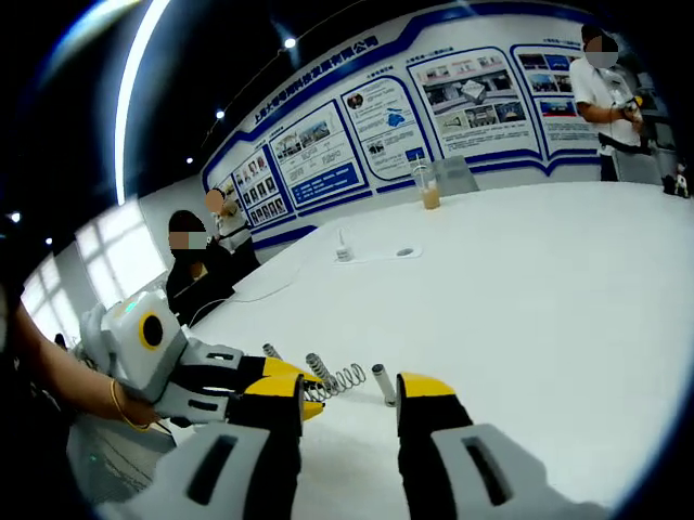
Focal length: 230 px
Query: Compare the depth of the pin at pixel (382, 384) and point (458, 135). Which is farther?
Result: Point (458, 135) is deeper.
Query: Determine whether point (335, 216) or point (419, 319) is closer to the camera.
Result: I'd say point (419, 319).
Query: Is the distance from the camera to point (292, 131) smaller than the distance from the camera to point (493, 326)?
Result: no
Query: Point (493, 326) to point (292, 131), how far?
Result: 10 ft
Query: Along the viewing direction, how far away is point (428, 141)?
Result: Depth: 6 ft.
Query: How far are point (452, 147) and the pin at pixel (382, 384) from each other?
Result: Around 7 ft, point to point.
